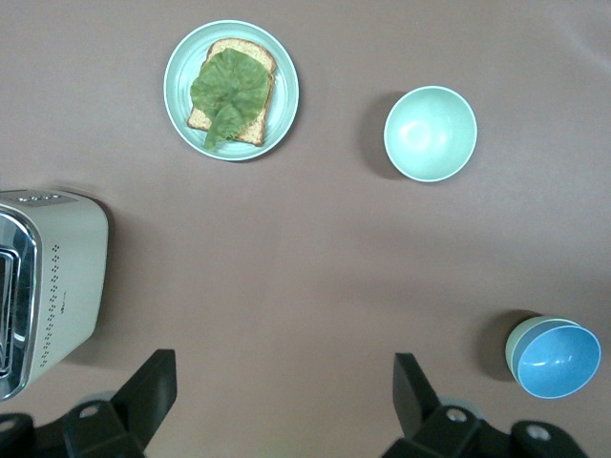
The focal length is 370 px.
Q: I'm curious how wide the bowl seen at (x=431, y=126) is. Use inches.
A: 5.3 inches
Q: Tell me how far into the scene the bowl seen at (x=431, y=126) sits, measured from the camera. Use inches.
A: 22.4 inches
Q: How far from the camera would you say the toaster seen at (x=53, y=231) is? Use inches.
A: 17.9 inches
